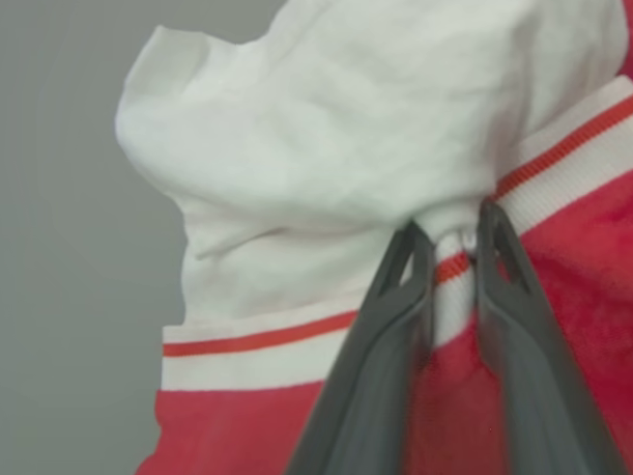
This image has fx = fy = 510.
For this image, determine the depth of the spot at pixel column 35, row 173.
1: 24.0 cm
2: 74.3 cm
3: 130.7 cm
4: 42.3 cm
4
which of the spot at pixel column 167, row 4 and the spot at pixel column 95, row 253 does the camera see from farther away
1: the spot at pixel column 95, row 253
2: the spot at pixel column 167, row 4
1
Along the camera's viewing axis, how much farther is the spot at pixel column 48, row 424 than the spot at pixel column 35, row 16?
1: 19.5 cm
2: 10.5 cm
2
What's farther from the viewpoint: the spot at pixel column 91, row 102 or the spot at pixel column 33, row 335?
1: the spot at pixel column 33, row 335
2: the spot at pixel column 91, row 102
1
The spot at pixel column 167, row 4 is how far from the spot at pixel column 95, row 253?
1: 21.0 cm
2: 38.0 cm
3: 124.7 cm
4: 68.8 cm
1
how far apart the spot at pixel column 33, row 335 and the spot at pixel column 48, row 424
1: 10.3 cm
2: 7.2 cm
2
